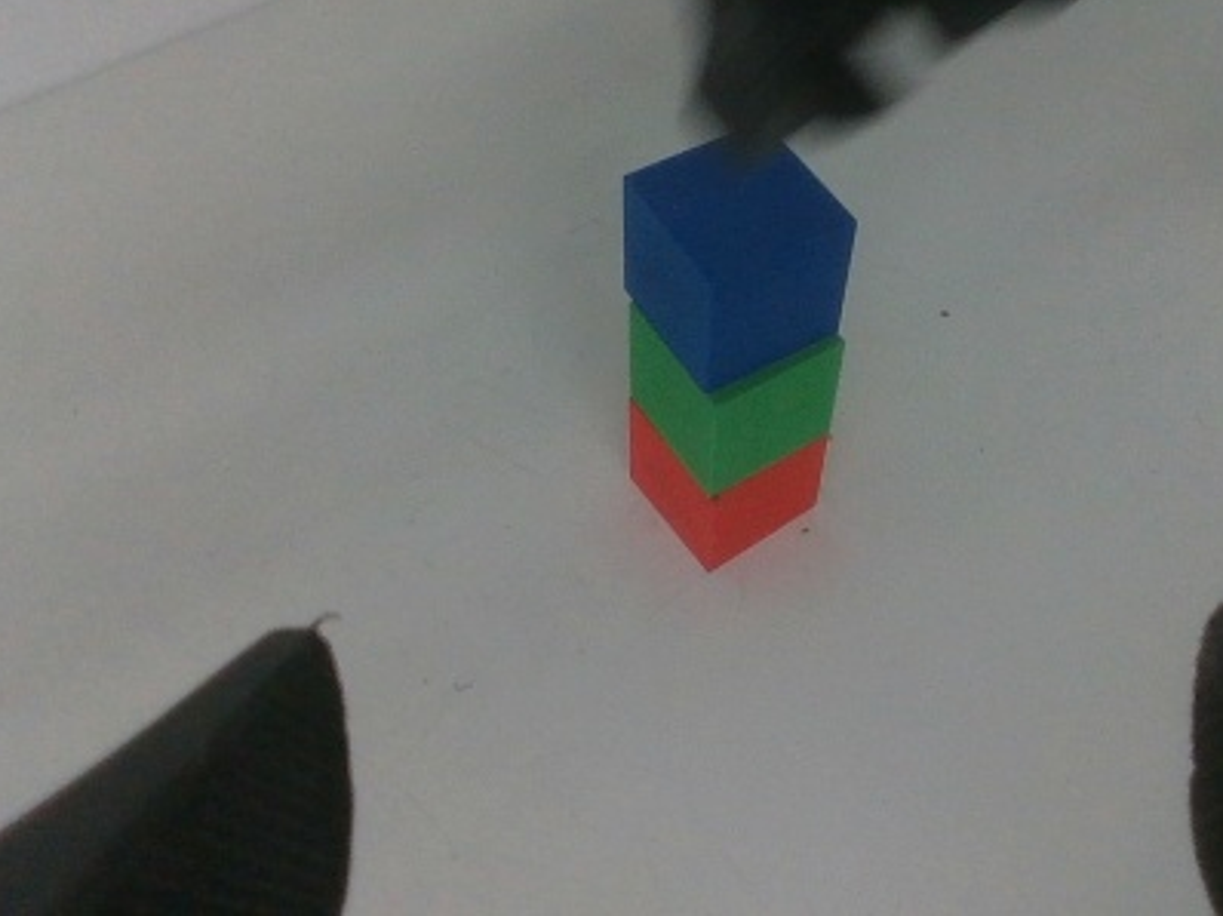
The blue cube at <739, 225> is the goal: which vertical direction on screen gets the green cube at <732, 428> there?
A: up
B: down
-> A: up
I need to know whether the blue cube at <739, 225> is narrow enough for fingers that open to 5 cm. Is it?
A: Yes
B: No
-> B: No
